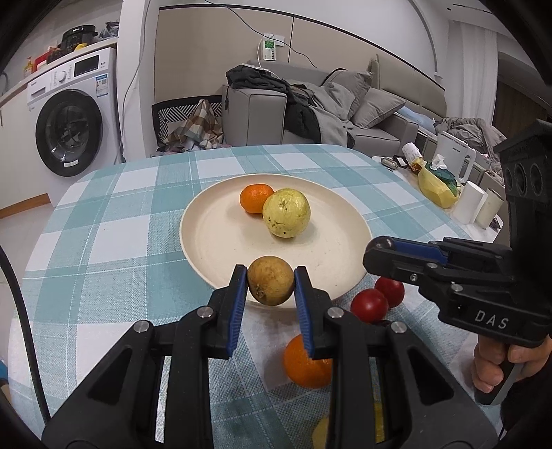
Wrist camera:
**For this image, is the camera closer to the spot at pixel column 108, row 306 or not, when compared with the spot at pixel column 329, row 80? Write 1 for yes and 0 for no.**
1

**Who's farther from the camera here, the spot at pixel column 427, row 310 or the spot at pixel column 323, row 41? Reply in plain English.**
Between the spot at pixel column 427, row 310 and the spot at pixel column 323, row 41, the one lying at greater depth is the spot at pixel column 323, row 41.

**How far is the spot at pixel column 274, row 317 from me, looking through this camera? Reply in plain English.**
Looking through the camera, the spot at pixel column 274, row 317 is about 155 millimetres away.

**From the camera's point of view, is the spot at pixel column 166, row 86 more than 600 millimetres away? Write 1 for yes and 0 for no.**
1

